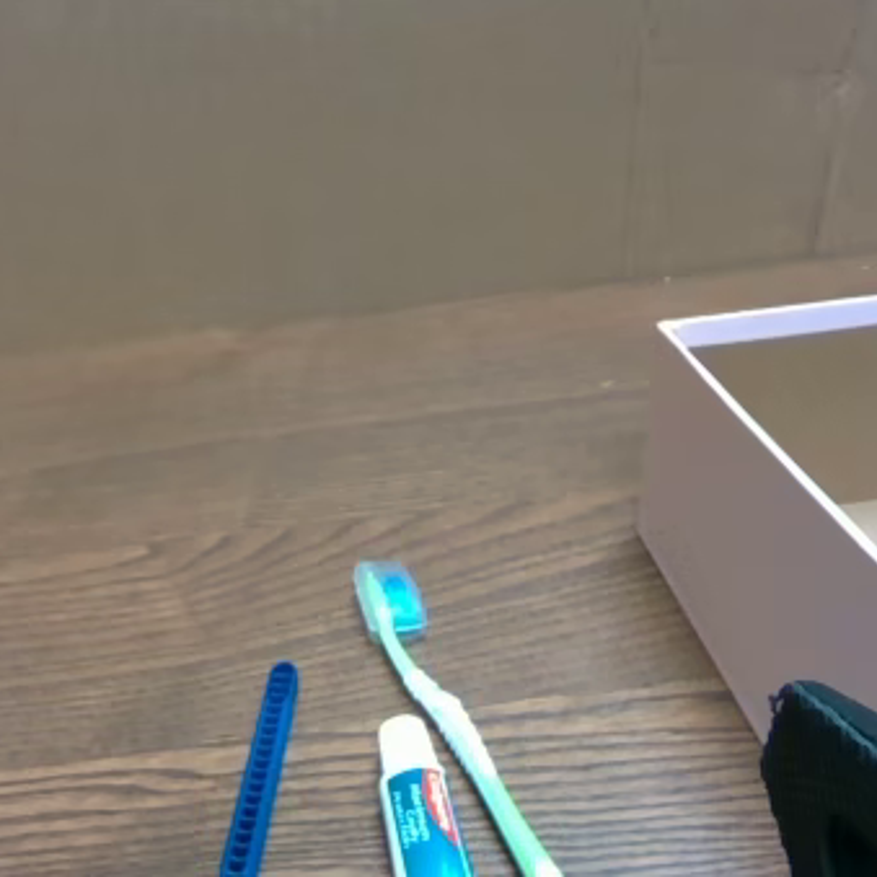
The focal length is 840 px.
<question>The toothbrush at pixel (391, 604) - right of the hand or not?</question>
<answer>yes</answer>
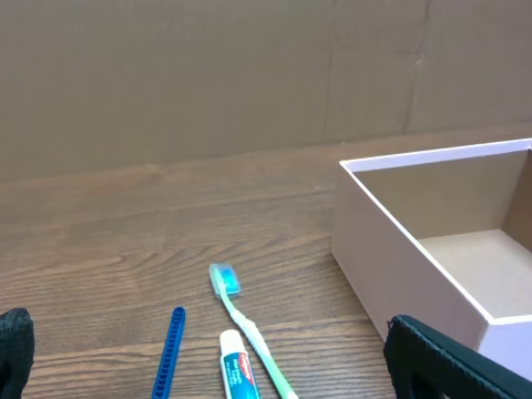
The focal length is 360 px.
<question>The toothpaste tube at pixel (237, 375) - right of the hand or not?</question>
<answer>yes</answer>
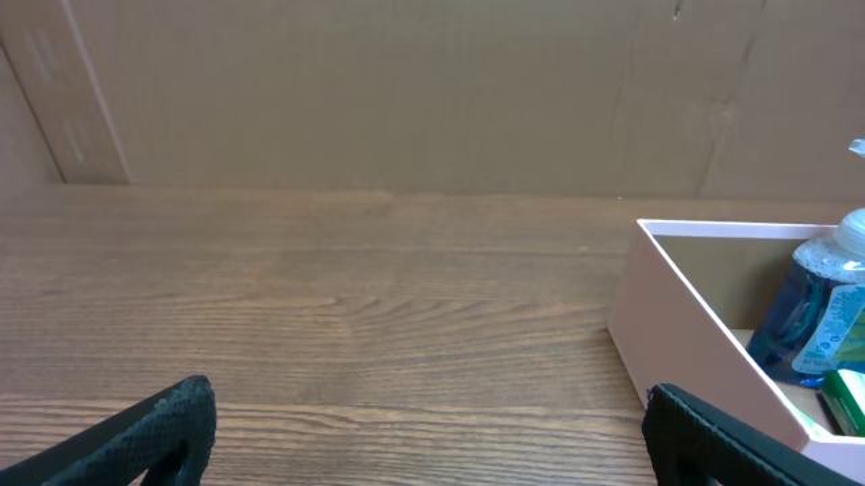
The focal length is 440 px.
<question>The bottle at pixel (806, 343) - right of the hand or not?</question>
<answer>yes</answer>
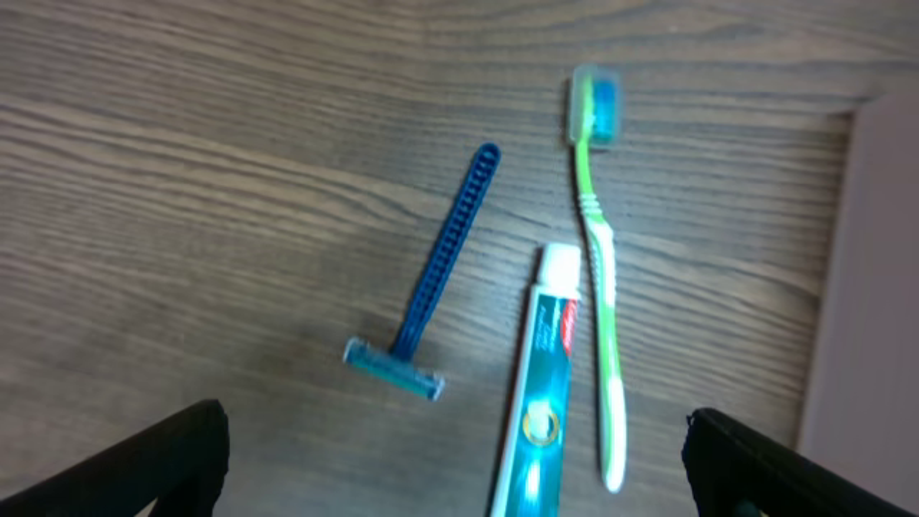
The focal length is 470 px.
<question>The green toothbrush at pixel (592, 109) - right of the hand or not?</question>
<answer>yes</answer>
